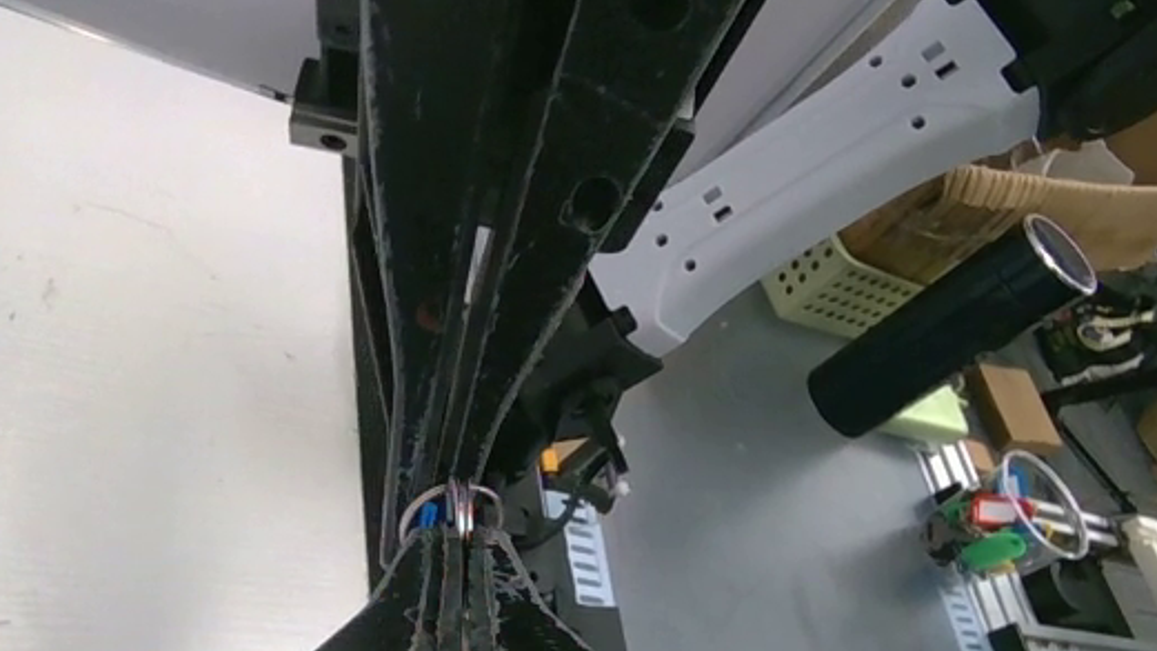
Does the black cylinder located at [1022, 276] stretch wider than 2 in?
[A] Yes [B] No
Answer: A
